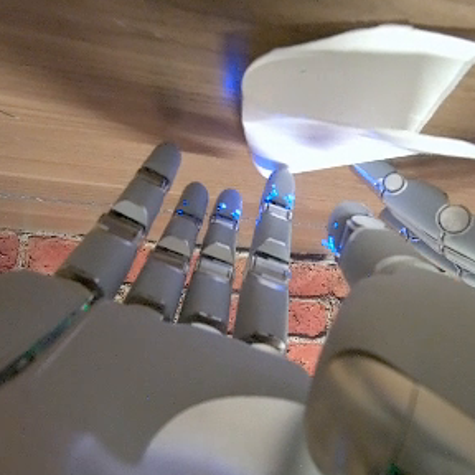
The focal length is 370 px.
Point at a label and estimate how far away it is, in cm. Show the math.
Location: (357, 99)
Edge pixels: (242, 106), (452, 90)
Size in the image = √((452 - 242)² + (106 - 90)²) = 211 px
True size ≈ 7.4 cm
Depth = focal length × true size / size in the image = 370 × 7.4 / 211 = 13.0 cm
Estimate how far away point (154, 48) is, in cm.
11.7
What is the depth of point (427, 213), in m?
0.179
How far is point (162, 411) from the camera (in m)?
0.057
